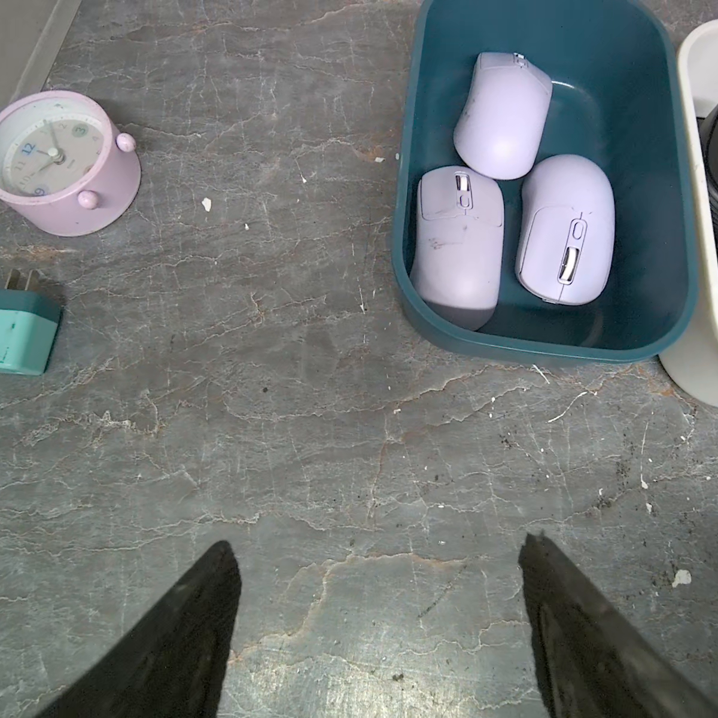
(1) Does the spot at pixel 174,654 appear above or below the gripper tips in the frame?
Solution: Below
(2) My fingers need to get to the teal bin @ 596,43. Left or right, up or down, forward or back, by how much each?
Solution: 15.4 cm right; 13.7 cm up; 28.5 cm forward
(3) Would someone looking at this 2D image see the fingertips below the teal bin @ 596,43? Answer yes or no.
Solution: Yes
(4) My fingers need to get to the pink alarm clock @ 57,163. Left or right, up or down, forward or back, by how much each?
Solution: 21.6 cm left; 6.7 cm up; 22.7 cm forward
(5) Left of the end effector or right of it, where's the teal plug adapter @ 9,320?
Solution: Left
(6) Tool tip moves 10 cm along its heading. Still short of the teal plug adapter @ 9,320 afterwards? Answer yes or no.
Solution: Yes
